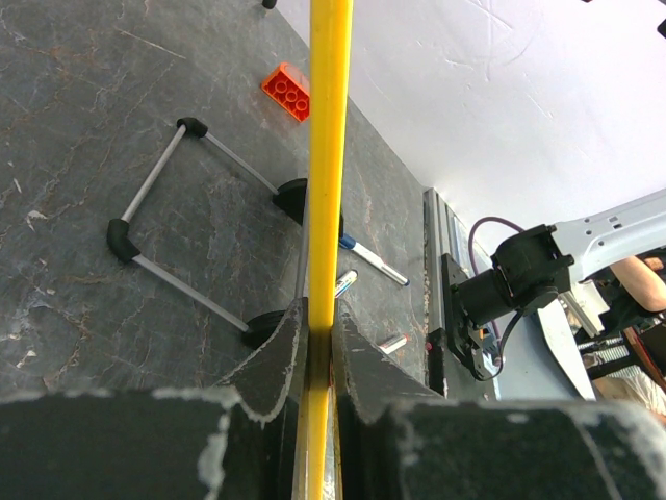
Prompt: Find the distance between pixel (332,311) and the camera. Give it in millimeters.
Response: 111 mm

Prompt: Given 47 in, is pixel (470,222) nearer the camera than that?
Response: yes

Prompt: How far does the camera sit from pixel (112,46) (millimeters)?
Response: 333 mm

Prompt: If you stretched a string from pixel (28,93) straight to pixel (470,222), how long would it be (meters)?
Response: 0.773 m

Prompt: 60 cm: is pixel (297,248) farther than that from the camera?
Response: no

